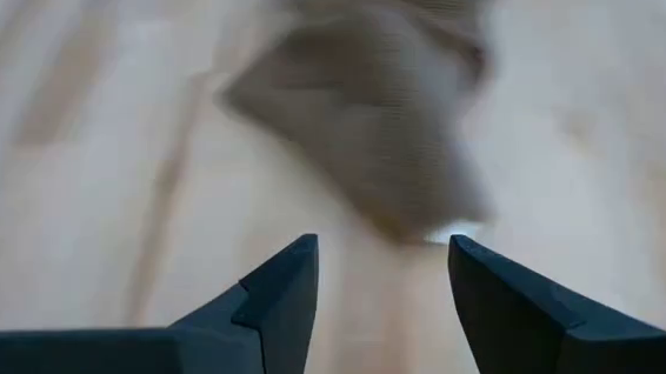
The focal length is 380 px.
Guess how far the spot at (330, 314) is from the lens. 6.0 inches
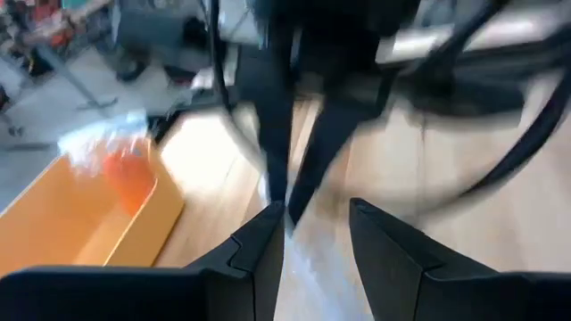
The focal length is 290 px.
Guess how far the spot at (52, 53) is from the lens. 116.6 inches
